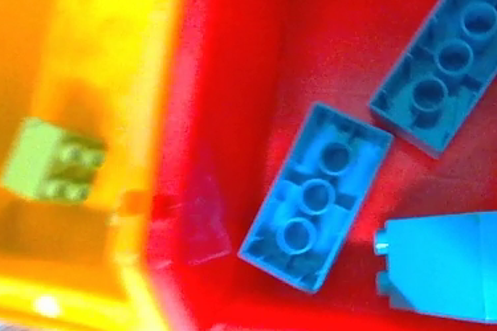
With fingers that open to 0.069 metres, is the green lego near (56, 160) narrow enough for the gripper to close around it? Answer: Yes.
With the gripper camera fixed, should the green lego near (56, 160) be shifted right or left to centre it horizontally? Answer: Right.
